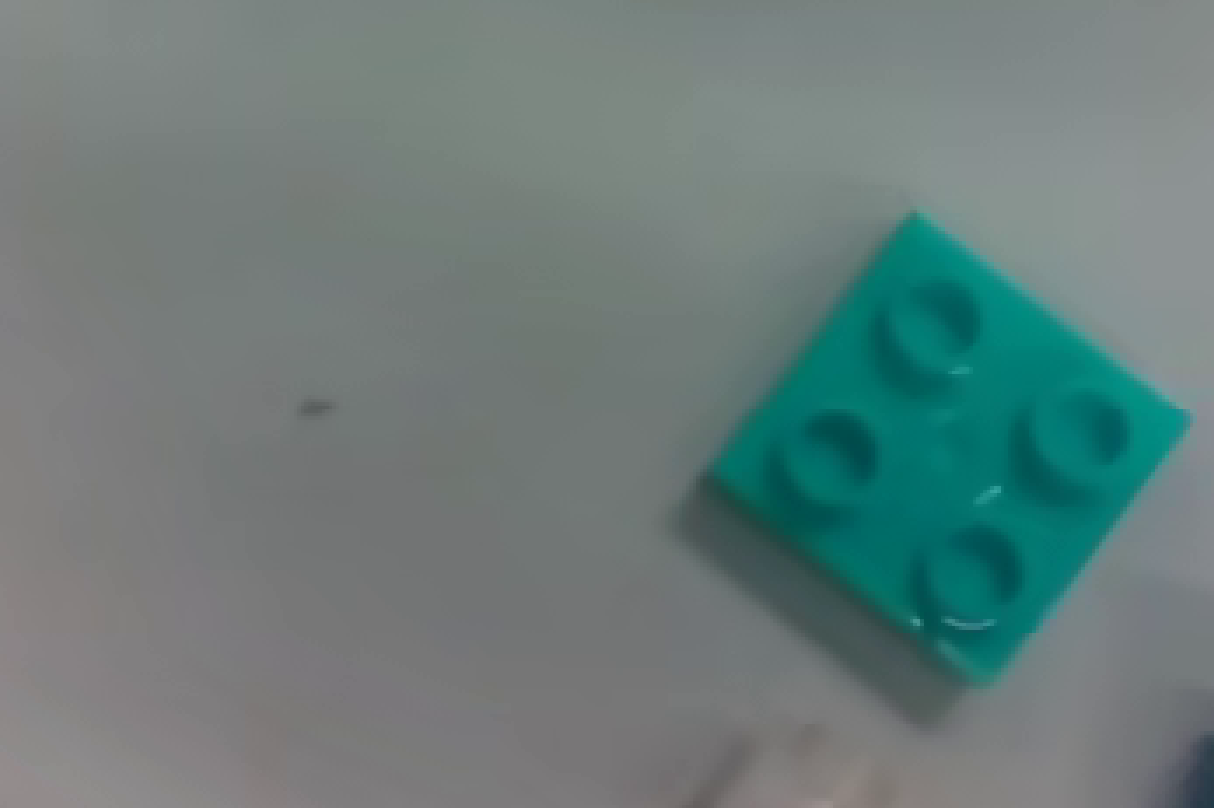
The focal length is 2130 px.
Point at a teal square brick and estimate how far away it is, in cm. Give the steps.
Location: (953, 445)
Edges: (812, 347), (1087, 557)
Size in pixels = √((1087 - 812)² + (557 - 347)²) = 346 px
Real size ≈ 3.0 cm
Depth = focal length · real size / size in pixels = 2130 · 3.0 / 346 = 18.5 cm
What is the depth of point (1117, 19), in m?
0.207
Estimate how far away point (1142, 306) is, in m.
0.201
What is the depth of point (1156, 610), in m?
0.195
